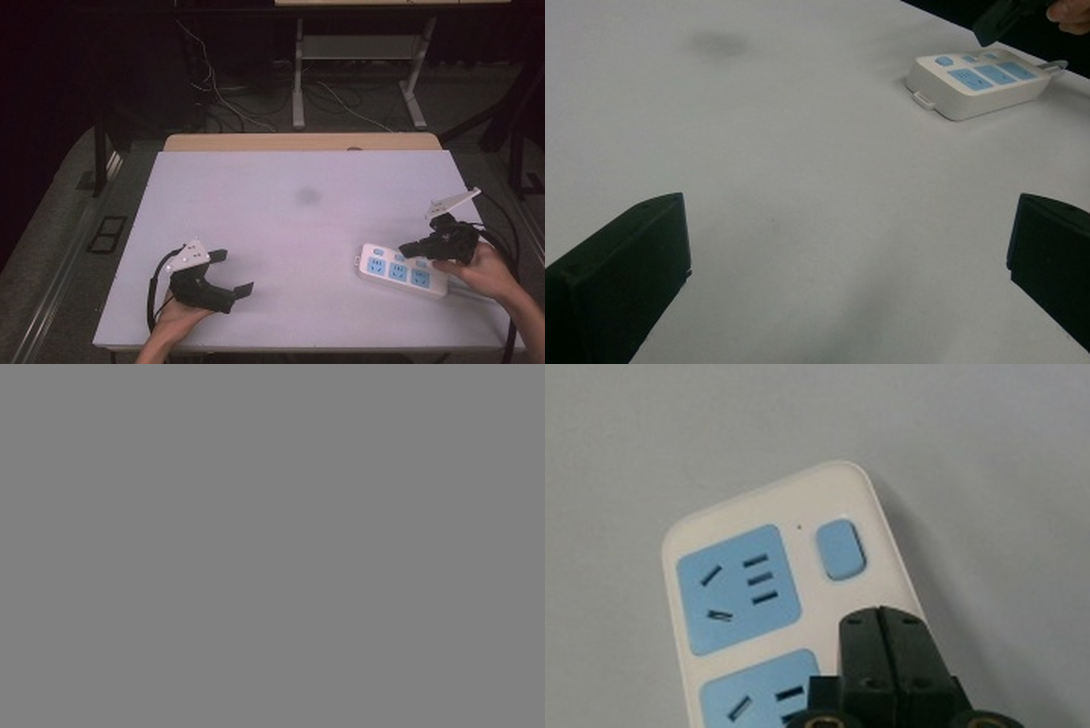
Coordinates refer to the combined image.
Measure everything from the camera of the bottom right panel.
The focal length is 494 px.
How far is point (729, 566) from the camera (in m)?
0.149
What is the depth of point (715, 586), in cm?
14.7
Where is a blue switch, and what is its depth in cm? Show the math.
Location: (842, 548)
Opposite edges: (822, 556), (858, 543)
Apparent size = √((858 − 822)² + (556 − 543)²) = 38 px
True size ≈ 1.1 cm
Distance = focal length × true size ÷ apparent size = 494 × 1.1 ÷ 38 = 14.3 cm
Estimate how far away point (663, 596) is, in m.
0.187
